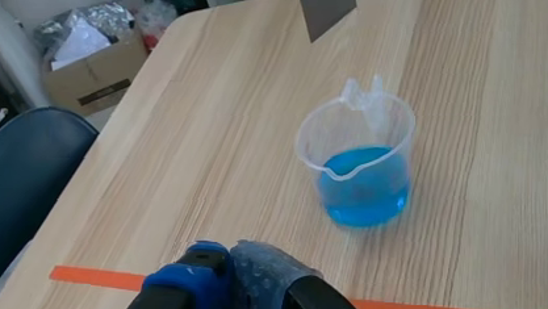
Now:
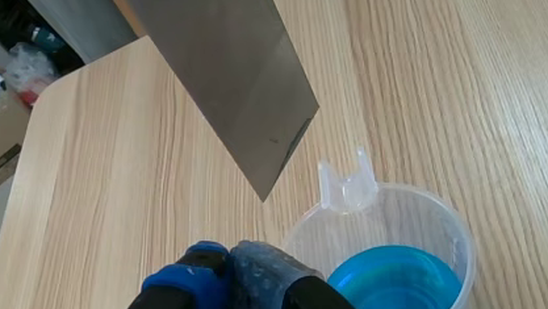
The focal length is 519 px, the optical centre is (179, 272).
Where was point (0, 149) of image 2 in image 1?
[111, 79]
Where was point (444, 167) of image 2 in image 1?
[437, 117]
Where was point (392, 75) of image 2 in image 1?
[431, 56]
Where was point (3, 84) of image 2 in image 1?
[131, 23]
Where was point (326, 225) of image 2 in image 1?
[340, 111]
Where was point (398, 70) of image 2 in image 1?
[436, 54]
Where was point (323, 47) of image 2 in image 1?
[394, 29]
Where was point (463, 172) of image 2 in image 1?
[447, 122]
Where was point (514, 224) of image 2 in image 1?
[463, 155]
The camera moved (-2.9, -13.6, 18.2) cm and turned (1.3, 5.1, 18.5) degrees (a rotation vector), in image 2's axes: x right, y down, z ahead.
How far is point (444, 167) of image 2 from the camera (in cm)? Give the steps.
Same point in image 1: (437, 117)
Lens distortion: small
Without the rotation = (437, 117) rotated by (-1.3, -5.1, -18.5) degrees = (324, 71)
Shift in x = 324 - 444 = -120 px
Pixels from centre = 324 - 179 = 145 px
Depth = (focal length * move right - pixels from centre * move ahead) / shift = (519 * (-2.9) - 145 * 18.2) / (-120) = (-1505.1 - 2639) / (-120) = -4144.1 / (-120) = 34.5 cm
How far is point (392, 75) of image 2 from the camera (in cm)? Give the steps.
Same point in image 1: (431, 56)
Lens distortion: small
Without the rotation = (431, 56) rotated by (-1.3, -5.1, -18.5) degrees = (300, 18)
Shift in x = 300 - 392 = -92 px
Pixels from centre = 300 - 179 = 121 px
Depth = (focal length * move right - pixels from centre * move ahead) / shift = (519 * (-2.9) - 121 * 18.2) / (-92) = (-1505.1 - 2202.2) / (-92) = -3707.3 / (-92) = 40.3 cm
